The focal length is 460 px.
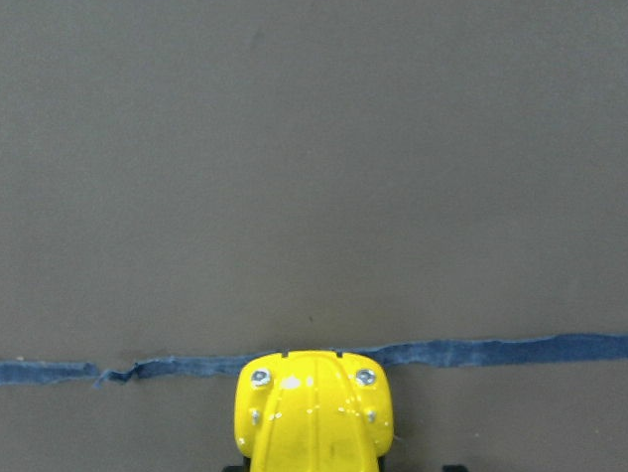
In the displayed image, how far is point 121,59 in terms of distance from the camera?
15.0 cm

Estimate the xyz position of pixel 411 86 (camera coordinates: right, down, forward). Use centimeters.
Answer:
(3.2, -4.9, 15.1)

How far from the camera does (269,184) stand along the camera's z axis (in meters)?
0.152

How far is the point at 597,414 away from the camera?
157 mm

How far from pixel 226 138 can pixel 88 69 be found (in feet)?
0.164

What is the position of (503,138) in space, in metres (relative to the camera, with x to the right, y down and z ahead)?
(0.062, -0.032, 0.152)

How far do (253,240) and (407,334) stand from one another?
2.37 inches

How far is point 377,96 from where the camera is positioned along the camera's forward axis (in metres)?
0.151

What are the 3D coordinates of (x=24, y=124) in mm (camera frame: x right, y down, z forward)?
(-95, -37, 151)

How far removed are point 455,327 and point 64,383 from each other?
13.3cm

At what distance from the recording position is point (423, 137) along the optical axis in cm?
15.2

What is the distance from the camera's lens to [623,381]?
6.15 inches

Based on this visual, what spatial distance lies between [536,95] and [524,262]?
0.055m

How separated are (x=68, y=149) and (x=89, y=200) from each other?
0.018 metres

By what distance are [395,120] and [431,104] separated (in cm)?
1.3

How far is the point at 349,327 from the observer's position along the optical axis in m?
0.155

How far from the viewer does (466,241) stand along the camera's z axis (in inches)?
6.05

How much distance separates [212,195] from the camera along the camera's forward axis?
0.501ft
